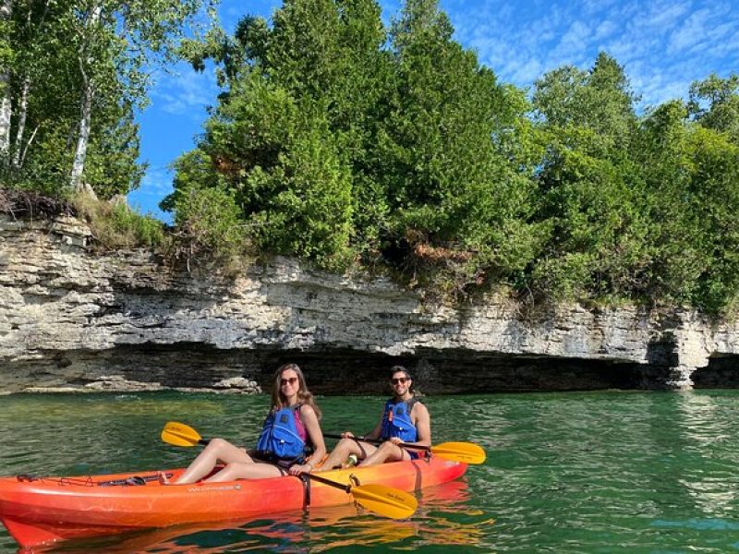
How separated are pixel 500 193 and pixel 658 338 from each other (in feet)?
28.5

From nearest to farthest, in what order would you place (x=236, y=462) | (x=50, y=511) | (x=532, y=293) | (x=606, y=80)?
(x=50, y=511)
(x=236, y=462)
(x=532, y=293)
(x=606, y=80)

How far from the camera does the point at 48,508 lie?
16.1 feet

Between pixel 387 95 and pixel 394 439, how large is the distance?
1491 cm

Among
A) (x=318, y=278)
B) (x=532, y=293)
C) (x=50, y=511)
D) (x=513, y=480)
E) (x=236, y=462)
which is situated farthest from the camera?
(x=532, y=293)

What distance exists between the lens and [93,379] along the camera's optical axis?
16.7 metres

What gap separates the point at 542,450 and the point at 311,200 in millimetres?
9623

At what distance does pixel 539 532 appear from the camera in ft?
18.2

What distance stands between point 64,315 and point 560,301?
15.6 metres

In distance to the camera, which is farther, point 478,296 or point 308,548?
point 478,296

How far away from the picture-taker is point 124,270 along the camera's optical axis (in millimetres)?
15672

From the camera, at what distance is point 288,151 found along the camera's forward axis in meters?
17.2

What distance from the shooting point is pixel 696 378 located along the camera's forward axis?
1054 inches

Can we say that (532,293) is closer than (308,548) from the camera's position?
No

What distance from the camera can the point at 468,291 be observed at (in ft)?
63.6

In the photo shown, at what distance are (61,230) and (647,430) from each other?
1428 centimetres

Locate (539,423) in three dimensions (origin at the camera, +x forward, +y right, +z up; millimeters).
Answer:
(12734, 3675, -3175)

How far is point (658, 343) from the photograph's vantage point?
22.5m

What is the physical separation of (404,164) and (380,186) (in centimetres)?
102

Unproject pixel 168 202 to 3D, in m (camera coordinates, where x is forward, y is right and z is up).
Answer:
(25.97, -8.88, 3.29)

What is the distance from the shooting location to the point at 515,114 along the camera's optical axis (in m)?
23.5

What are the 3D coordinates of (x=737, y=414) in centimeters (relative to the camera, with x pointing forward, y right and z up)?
(1470, 921, -343)
